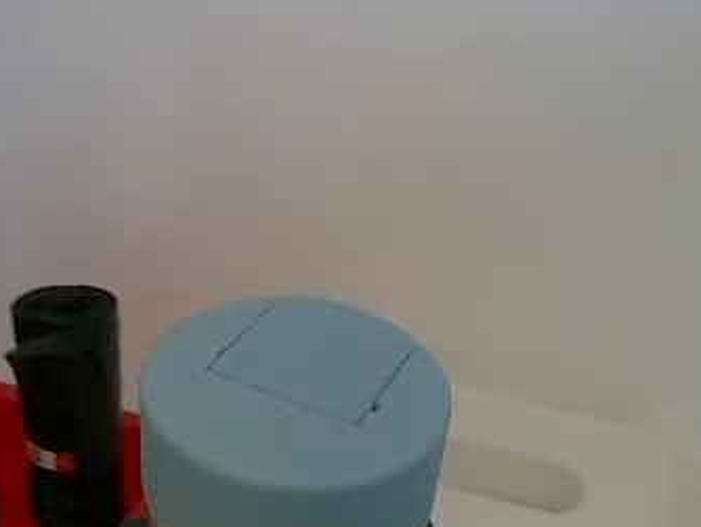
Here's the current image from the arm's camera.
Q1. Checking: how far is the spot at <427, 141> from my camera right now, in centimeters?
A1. 45.4 cm.

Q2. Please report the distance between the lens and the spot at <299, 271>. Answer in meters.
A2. 0.496 m.

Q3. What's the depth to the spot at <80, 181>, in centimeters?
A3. 49.8 cm.

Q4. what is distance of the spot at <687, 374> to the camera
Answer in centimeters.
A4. 47.9 cm.

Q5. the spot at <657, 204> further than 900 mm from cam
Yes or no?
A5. No.

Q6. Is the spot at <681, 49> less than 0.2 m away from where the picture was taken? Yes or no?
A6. No.

